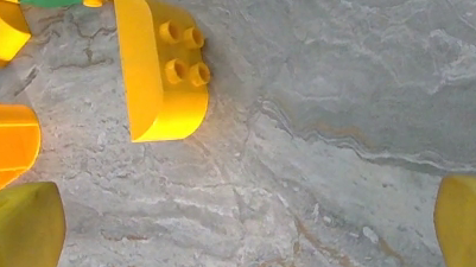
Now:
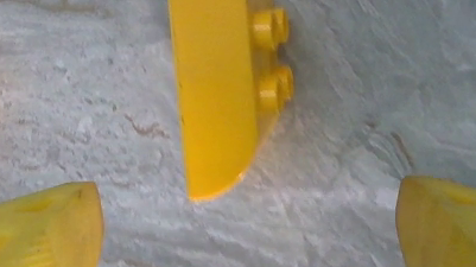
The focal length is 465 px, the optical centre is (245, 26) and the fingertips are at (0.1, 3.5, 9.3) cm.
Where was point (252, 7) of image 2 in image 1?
[161, 21]
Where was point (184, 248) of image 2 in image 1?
[162, 217]
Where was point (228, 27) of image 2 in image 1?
[145, 34]
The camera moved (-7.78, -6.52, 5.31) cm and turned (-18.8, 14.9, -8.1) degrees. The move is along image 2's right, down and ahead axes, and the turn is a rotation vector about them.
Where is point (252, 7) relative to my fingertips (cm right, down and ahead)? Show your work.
In image 1: (161, 21)
Lens distortion: small
Without the rotation = (161, 21) rotated by (18.8, -14.9, 8.1) degrees = (29, -170)
Disparity in x = 29 - 252 = -223 px
Pixels from centre = 29 - 245 = -216 px
Depth = (focal length · move right - pixels from centre · move ahead) / disparity = (465 · (-7.78) - (-216) · 5.31) / (-223) = (-3617.7 - (-1146.96)) / (-223) = -2470.74 / (-223) = 11.1 cm
Right of the camera = (x - centre x) · depth / focal length = (252 - 245) · 11.1 / 465 = 0.2 cm
Down from the camera = (y - centre y) · depth / focal length = (7 - 26) · 11.1 / 465 = -0.5 cm
From the fingertips = (right, down, depth) - fingertips = (0.2, -0.5, 11.1) - (0.1, 3.5, 9.3) = (0.1, -4.0, 1.8) cm
Is that point where the fingertips would close? no
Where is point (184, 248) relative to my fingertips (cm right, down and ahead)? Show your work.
In image 1: (162, 217)
Lens distortion: small
Without the rotation = (162, 217) rotated by (18.8, -14.9, 8.1) degrees = (22, 41)
Disparity in y = 41 - 248 = -207 px
Pixels from centre = 41 - 26 = 15 px
Depth = (focal length · move down - pixels from centre · move ahead) / disparity = (465 · (-6.52) - 15 · 5.31) / (-207) = (-3031.8 - 79.65) / (-207) = -3111.45 / (-207) = 15.0 cm
Right of the camera = (x - centre x) · depth / focal length = (184 - 245) · 15.0 / 465 = -2.0 cm
Down from the camera = (y - centre y) · depth / focal length = (248 - 26) · 15.0 / 465 = 7.2 cm
From the fingertips = (right, down, depth) - fingertips = (-2.0, 7.2, 15.0) - (0.1, 3.5, 9.3) = (-2.1, 3.7, 5.7) cm
Is that point where the fingertips would close? no
